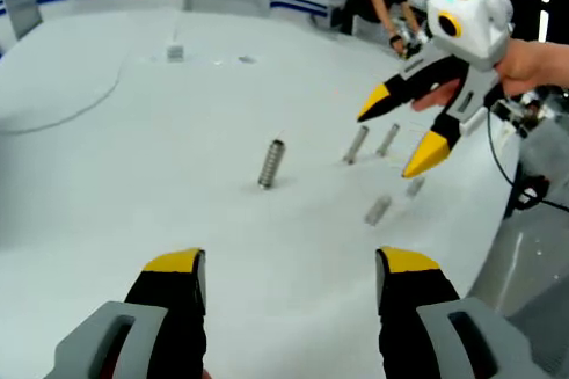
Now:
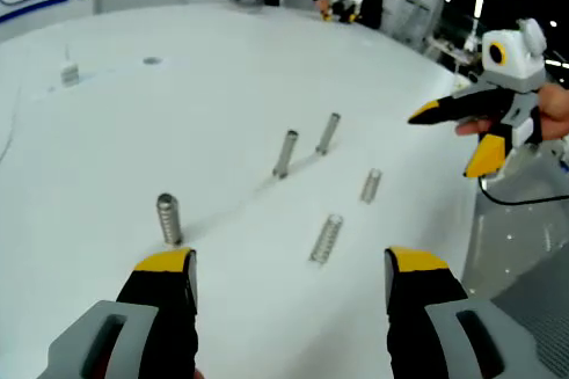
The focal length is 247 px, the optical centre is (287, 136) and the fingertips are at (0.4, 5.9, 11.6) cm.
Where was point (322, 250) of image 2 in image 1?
[373, 218]
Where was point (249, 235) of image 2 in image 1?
[322, 195]
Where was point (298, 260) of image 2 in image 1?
[355, 220]
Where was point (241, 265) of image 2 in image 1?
[313, 213]
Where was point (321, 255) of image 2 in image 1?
[372, 221]
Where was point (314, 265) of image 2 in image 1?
[367, 226]
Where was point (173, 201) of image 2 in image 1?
[283, 146]
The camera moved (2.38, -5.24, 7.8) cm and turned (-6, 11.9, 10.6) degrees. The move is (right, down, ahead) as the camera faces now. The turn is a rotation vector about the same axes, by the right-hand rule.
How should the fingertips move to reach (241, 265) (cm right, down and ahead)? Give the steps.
In image 1: (313, 213)
Lens distortion: too large to triangulate
Estimated depth ≈ 17.5 cm
Right of the camera ≈ -3.6 cm
Down from the camera ≈ 10.3 cm
Offset = (right, down, depth) - fingertips = (-3.6, 10.3, 17.5) - (0.4, 5.9, 11.6) = (-4.0, 4.4, 5.9) cm
Between the fingers? no
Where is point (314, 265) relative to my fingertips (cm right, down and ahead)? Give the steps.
In image 1: (367, 226)
Lens distortion: too large to triangulate
Estimated depth ≈ 18.9 cm
Right of the camera ≈ 2.3 cm
Down from the camera ≈ 11.1 cm
Offset = (right, down, depth) - fingertips = (2.3, 11.1, 18.9) - (0.4, 5.9, 11.6) = (1.9, 5.2, 7.3) cm
Between the fingers? no
